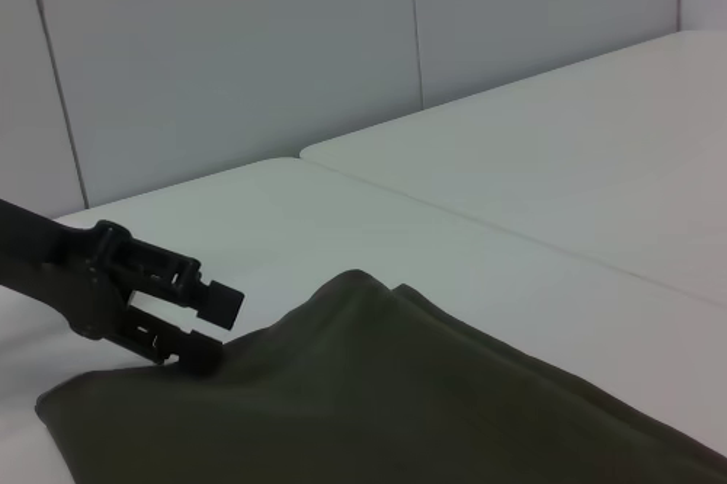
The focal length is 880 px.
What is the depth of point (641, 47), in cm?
107.1
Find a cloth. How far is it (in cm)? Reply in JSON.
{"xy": [367, 420], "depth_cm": 40.5}
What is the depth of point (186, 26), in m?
0.81
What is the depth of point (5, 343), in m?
0.56
